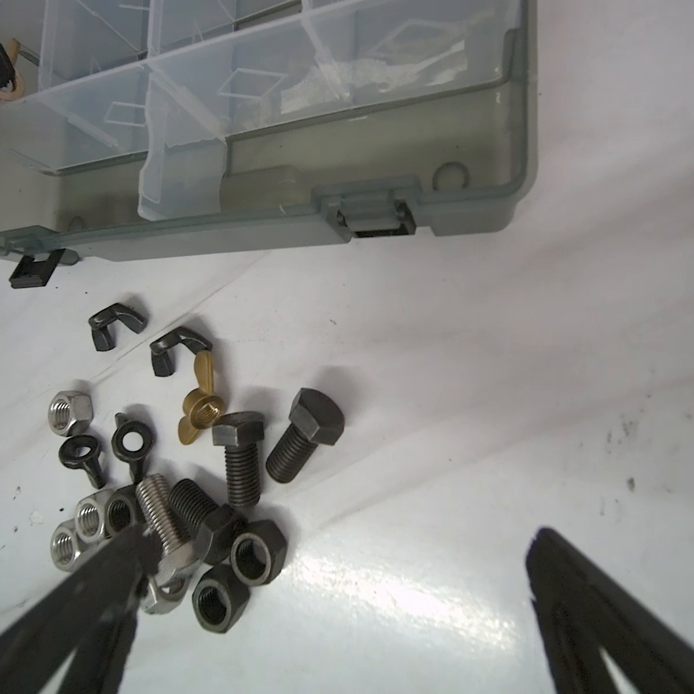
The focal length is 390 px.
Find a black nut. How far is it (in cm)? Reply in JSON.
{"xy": [258, 555], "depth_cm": 19.1}
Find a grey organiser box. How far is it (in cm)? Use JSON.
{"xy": [350, 169], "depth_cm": 19.0}
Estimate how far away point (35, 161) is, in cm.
25.4
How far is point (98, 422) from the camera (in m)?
0.241
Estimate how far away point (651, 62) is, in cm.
14.8
